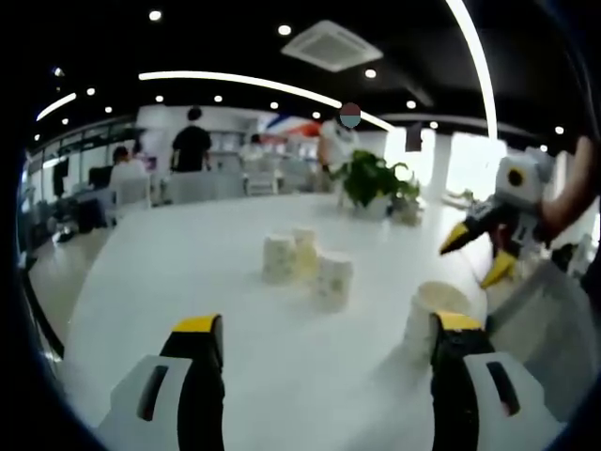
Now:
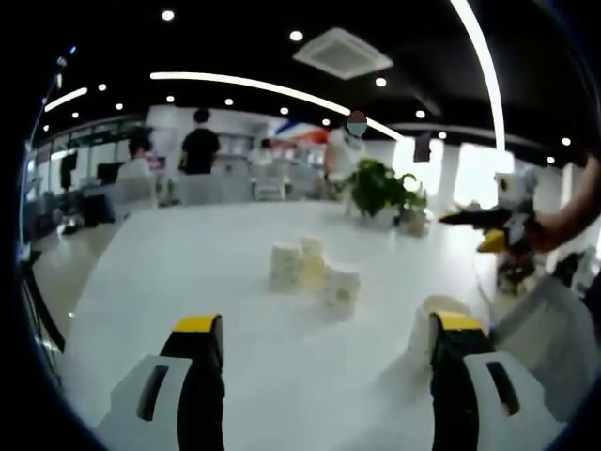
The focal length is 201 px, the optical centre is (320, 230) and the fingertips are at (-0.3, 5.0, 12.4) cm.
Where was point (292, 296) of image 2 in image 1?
[286, 287]
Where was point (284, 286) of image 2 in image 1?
[277, 277]
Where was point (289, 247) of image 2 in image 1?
[281, 239]
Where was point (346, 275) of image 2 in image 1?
[339, 264]
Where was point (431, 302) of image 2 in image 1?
[427, 291]
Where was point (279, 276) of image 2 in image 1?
[272, 269]
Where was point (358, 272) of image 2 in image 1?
[351, 261]
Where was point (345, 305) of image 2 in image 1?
[338, 295]
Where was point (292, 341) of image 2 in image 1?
[288, 334]
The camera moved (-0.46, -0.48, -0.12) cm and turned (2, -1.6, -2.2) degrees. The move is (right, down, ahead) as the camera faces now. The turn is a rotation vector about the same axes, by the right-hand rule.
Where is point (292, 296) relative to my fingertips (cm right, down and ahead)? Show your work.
In image 1: (286, 287)
Lens distortion: small
With the camera's turn undone = (286, 287) rotated by (-2, 1.6, 2.2) degrees = (289, 293)
Shift in x = 289 - 292 = -3 px, too small to triangulate
Estimated depth ≈ 33.6 cm
Right of the camera ≈ -4.9 cm
Down from the camera ≈ 11.4 cm
Offset = (right, down, depth) - fingertips = (-4.9, 11.4, 33.6) - (-0.3, 5.0, 12.4) = (-4.6, 6.4, 21.2) cm
Between the fingers? no
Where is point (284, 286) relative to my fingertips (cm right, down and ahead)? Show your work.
In image 1: (277, 277)
Lens distortion: small
With the camera's turn undone = (277, 277) rotated by (-2, 1.6, 2.2) degrees = (281, 283)
Shift in x = 281 - 284 = -3 px, too small to triangulate
Estimated depth ≈ 34.9 cm
Right of the camera ≈ -6.6 cm
Down from the camera ≈ 9.9 cm
Offset = (right, down, depth) - fingertips = (-6.6, 9.9, 34.9) - (-0.3, 5.0, 12.4) = (-6.3, 4.9, 22.5) cm
Between the fingers? no
